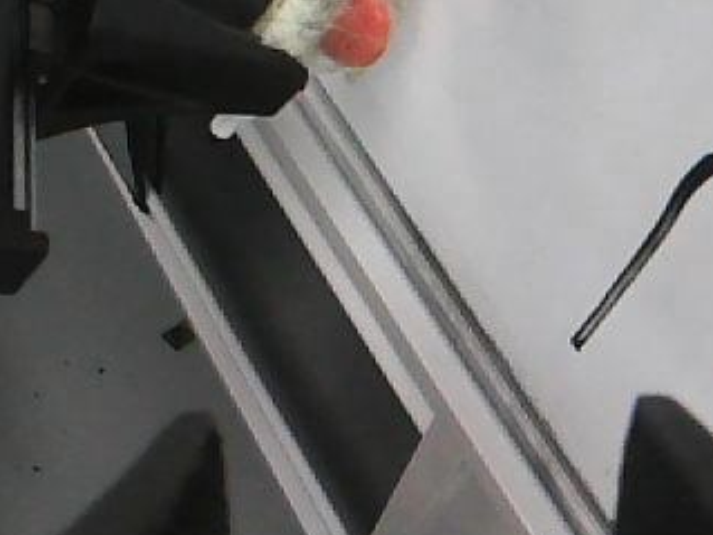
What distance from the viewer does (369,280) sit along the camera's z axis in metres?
0.419

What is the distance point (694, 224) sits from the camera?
0.751ft

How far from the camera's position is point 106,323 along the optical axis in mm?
1282

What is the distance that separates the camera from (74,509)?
1.184 m

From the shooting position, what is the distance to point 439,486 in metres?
0.454

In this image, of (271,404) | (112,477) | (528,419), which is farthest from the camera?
(112,477)

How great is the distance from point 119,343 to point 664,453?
1215mm

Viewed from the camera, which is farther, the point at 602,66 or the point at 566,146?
the point at 566,146

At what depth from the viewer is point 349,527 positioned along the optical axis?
0.697 metres

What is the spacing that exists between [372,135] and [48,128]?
124 mm

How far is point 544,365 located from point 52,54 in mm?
164

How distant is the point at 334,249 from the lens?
436 millimetres

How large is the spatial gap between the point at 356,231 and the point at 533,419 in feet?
0.369

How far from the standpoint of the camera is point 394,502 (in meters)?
0.516

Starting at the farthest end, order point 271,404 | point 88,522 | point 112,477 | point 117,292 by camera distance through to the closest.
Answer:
1. point 117,292
2. point 112,477
3. point 271,404
4. point 88,522

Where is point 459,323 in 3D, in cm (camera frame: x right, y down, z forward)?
(3.4, 1.8, 36.0)

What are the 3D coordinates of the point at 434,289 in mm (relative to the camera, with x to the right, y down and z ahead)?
(26, 7, 366)

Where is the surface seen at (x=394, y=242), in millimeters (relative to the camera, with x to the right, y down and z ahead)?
(13, -9, 380)

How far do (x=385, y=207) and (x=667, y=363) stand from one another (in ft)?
0.456

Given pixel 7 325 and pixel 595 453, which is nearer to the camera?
pixel 595 453

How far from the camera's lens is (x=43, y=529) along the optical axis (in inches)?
46.03

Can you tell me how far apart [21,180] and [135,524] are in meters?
0.152

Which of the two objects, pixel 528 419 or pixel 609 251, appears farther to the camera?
pixel 528 419
